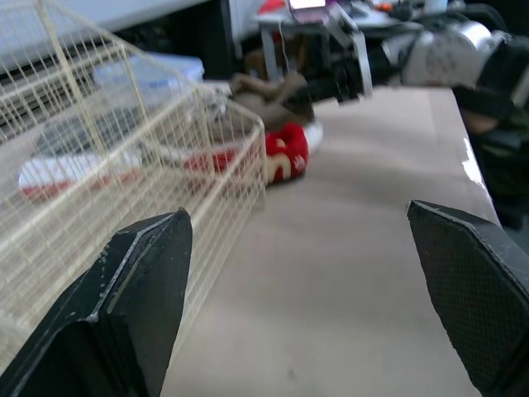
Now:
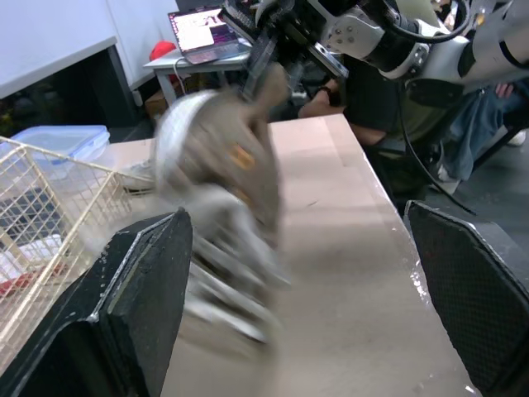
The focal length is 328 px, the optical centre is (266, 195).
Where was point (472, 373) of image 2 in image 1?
on the gripper
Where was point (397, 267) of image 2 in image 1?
hidden
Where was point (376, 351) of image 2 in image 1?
[428, 333]
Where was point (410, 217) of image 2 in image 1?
on the gripper
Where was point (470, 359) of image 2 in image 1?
on the gripper
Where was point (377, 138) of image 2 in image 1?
[487, 126]
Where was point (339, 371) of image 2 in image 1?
[380, 339]
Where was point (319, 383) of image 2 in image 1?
[355, 344]
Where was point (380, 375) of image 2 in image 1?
[426, 358]
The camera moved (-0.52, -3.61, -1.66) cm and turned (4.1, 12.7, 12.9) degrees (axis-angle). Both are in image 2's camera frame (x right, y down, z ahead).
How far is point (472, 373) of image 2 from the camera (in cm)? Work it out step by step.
In image 1: it moves with the camera, so can't triangulate
Depth ≈ 7.2 cm
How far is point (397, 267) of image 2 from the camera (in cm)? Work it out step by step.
In image 1: hidden, so can't triangulate
Depth ≈ 35.3 cm
